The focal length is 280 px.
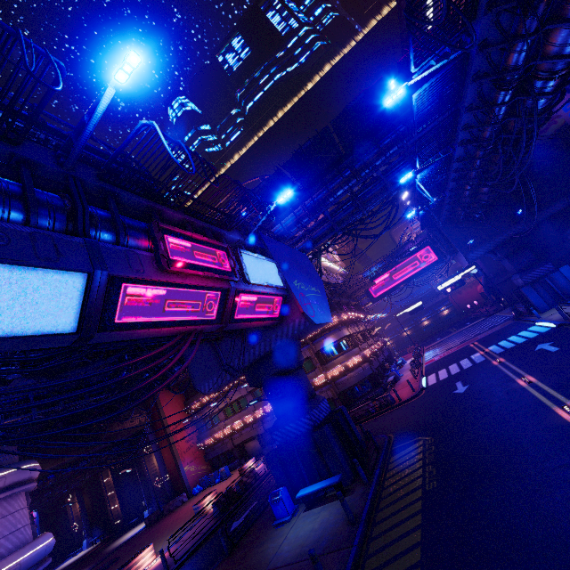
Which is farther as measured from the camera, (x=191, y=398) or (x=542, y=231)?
(x=191, y=398)

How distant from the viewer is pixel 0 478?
16984mm

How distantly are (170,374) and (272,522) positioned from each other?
13879 millimetres

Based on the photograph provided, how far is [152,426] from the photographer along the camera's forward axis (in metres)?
35.4

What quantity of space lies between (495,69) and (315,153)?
11.8 metres

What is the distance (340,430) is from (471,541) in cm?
885

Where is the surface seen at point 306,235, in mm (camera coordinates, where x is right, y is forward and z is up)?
(1910, 24953, 4328)

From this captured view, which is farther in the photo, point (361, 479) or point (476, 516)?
point (361, 479)

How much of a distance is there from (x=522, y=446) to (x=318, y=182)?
21098 millimetres

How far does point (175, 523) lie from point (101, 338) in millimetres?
26832

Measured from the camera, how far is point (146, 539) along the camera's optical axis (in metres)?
24.8

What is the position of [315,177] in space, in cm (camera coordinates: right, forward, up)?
(260, 2416, 910)

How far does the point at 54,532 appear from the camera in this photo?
42.6 meters

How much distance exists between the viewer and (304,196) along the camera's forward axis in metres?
25.0

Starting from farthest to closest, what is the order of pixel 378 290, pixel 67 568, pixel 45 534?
pixel 378 290 > pixel 67 568 > pixel 45 534

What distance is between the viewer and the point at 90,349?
7.44 metres

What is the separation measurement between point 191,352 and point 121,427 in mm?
20680

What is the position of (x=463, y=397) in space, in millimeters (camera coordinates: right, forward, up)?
(10720, 17109, -6764)

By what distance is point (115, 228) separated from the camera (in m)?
7.87

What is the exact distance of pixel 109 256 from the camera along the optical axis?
6949mm

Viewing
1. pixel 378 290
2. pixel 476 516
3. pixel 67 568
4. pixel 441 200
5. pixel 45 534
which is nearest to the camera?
pixel 476 516

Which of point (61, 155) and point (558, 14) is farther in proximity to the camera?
point (558, 14)

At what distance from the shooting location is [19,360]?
6117 mm
